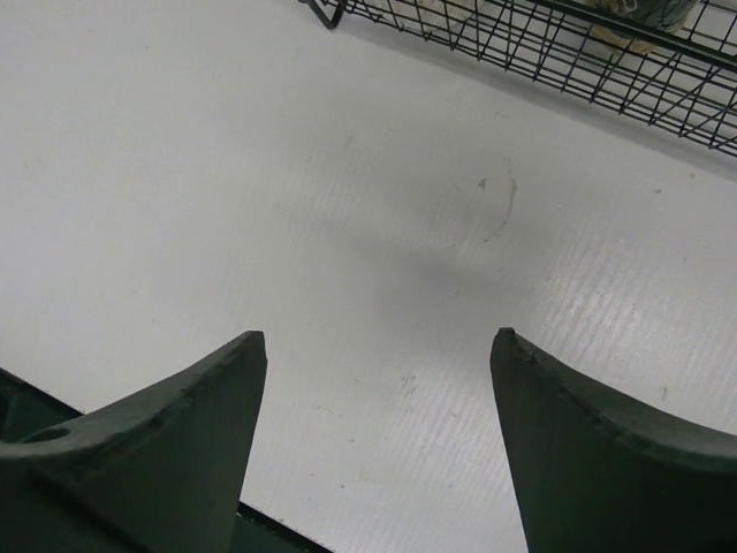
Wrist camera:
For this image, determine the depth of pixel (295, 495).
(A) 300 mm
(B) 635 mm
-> A
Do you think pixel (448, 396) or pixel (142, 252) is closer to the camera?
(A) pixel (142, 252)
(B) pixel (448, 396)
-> B
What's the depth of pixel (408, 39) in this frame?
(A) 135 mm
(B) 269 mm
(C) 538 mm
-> B
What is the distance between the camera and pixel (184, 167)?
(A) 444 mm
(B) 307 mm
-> B
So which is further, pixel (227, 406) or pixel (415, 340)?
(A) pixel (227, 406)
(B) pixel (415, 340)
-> B
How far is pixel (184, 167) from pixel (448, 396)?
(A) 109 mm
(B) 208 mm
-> B
